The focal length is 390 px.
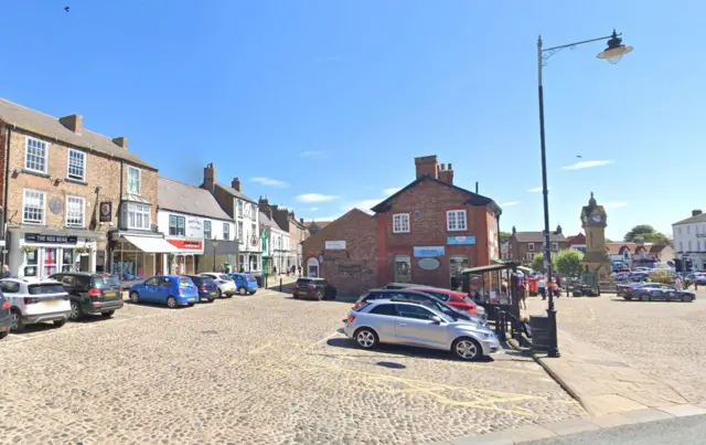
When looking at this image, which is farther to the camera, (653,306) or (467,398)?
(653,306)

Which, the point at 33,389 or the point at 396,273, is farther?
the point at 396,273

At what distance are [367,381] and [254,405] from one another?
2569 mm

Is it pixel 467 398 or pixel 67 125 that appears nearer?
pixel 467 398

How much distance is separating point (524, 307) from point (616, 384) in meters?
15.6

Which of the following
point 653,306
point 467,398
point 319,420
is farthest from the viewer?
point 653,306

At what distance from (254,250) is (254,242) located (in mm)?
908

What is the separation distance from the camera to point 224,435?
5293 mm

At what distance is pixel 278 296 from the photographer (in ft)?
89.4

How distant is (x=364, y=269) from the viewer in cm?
3066

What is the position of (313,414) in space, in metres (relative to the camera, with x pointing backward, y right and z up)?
(-6.16, -0.62, -3.06)

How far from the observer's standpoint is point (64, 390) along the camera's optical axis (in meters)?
6.86

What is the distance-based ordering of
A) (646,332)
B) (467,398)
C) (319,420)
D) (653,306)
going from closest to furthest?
(319,420), (467,398), (646,332), (653,306)

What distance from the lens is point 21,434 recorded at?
5109 mm

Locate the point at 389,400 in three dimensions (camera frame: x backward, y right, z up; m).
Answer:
(-7.00, 0.67, -3.21)

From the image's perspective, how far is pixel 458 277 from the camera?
84.6ft

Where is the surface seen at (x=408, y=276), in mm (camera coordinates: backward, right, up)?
(-29109, 4190, -4066)

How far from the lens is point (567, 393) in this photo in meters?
7.82

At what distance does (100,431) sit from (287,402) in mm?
2696

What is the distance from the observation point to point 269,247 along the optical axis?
5378cm

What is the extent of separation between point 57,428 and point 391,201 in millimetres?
26240

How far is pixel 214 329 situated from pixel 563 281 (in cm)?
4725

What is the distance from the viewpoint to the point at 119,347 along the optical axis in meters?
10.2
